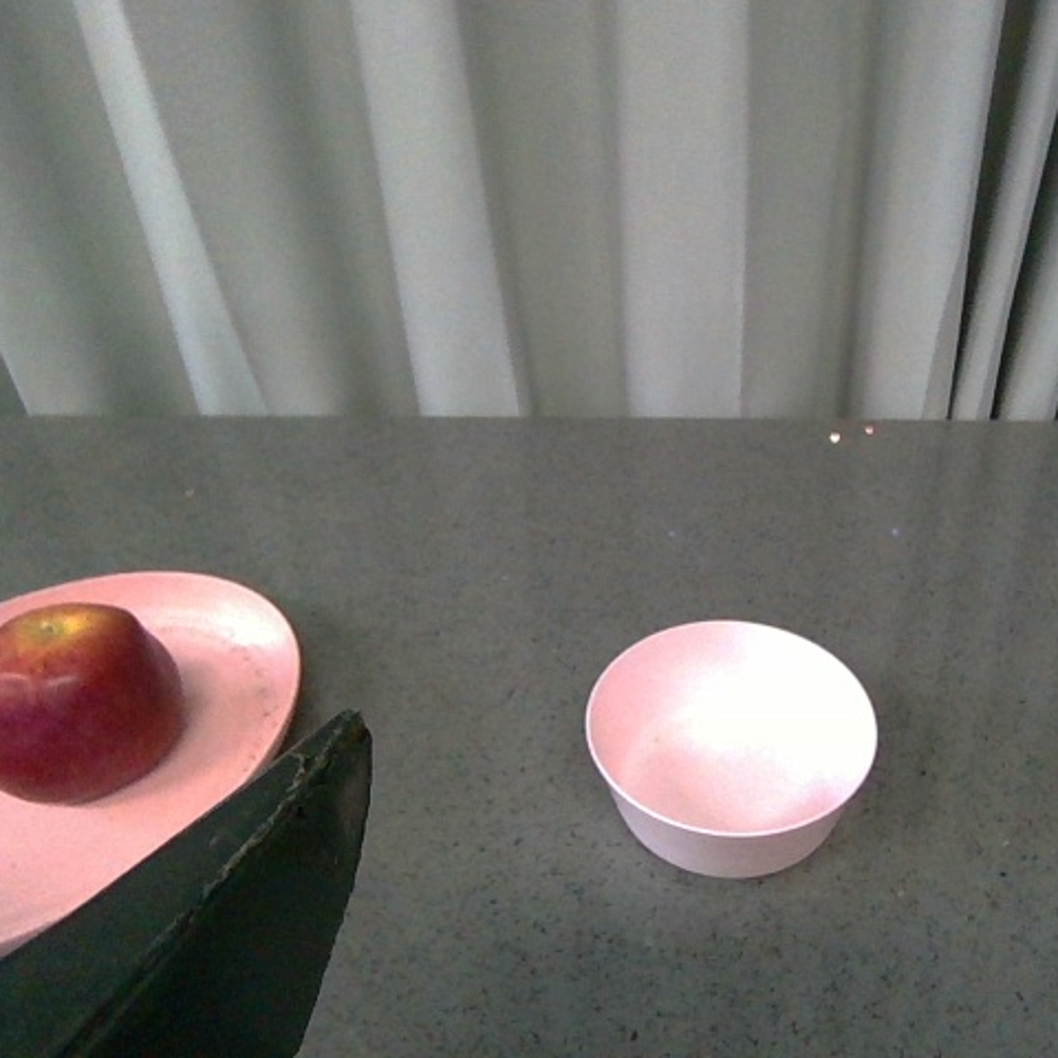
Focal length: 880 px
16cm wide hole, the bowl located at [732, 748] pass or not Yes
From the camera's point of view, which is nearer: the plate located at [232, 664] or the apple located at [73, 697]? The apple
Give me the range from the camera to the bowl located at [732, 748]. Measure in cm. 42.6cm
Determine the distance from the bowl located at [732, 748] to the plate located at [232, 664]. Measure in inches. 10.6in
